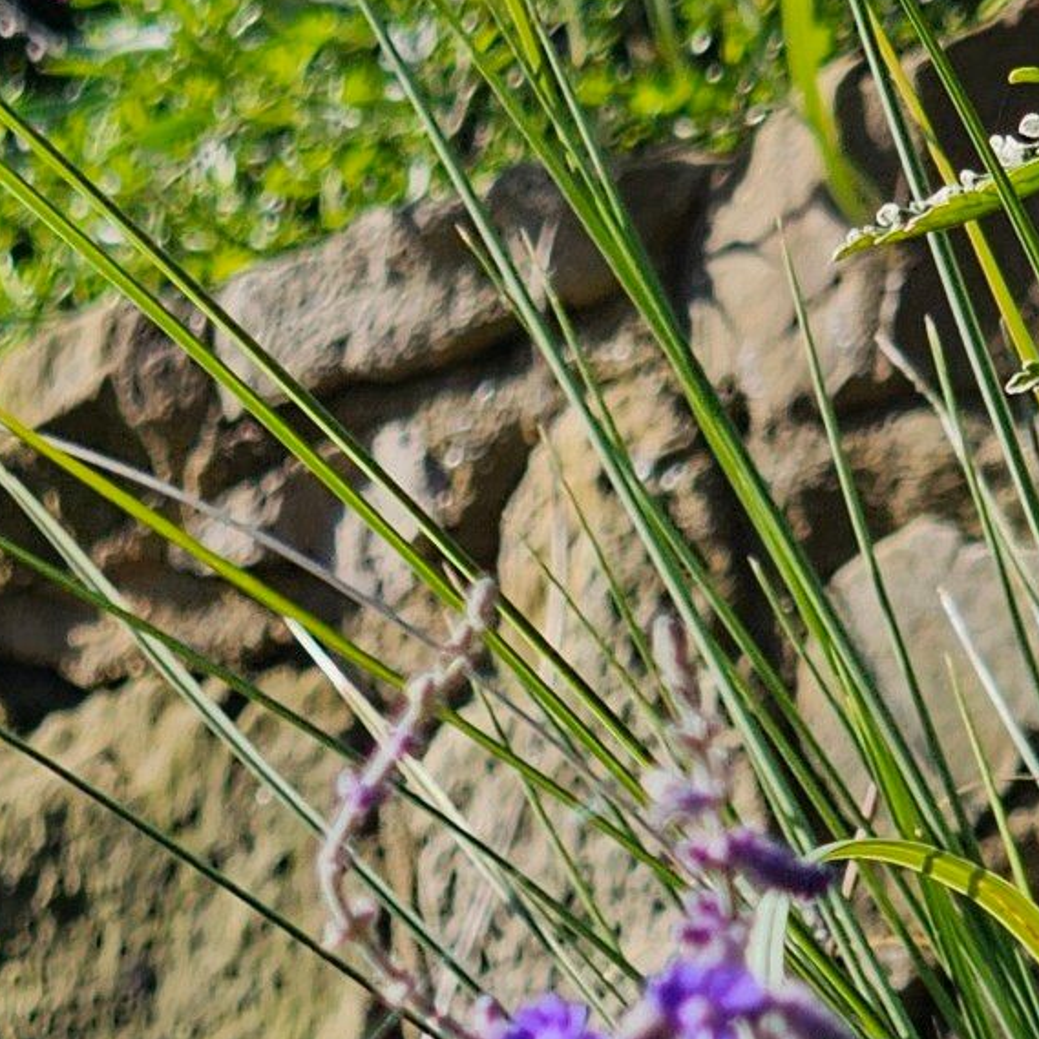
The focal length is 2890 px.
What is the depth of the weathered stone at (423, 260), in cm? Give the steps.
Opposite edges: (233, 315), (719, 162)
True span ≈ 35.6 cm
Span in pixels = √((719 − 233)² + (315 − 162)²) = 510 px
Distance from the camera = focal length × true span ÷ span in pixels = 2890 × 35.6 ÷ 510 = 201.7 cm
